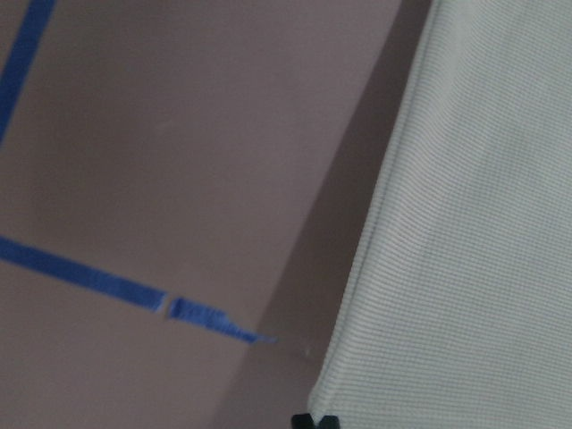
Between the surface at 43,248 and the surface at 367,164, what's the distance? I need it in cm.
=> ~15.0 cm
The surface at 367,164 is how far from the camera? I need it in cm.
=> Close to 19.6 cm.
Give the depth of the surface at 534,307 relative to the camera. I need it in cm.
=> Close to 20.8 cm.
Quick one: depth of the surface at 43,248? I need it in cm.
=> 18.0 cm, roughly.
I need to know if the surface at 40,334 is closer than 10 cm to the camera.
=> no
